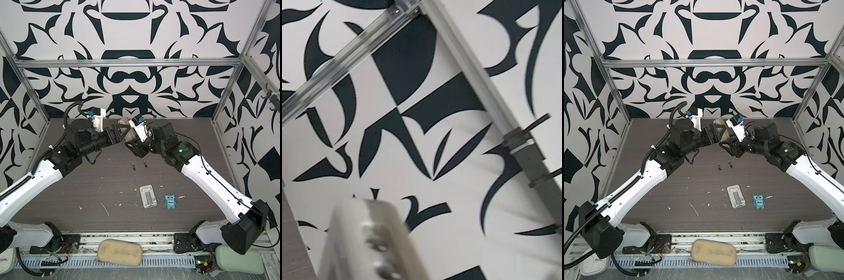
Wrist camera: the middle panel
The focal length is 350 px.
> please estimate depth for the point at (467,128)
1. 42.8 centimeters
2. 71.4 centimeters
2.
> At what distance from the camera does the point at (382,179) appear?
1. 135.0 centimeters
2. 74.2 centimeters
2.
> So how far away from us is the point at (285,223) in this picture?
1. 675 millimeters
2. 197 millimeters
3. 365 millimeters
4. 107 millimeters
1.
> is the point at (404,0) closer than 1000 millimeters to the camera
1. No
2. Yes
2.
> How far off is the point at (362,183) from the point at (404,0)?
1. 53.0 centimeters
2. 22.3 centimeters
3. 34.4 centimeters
3.
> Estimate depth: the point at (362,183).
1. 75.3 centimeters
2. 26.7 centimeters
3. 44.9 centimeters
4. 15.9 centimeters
1.
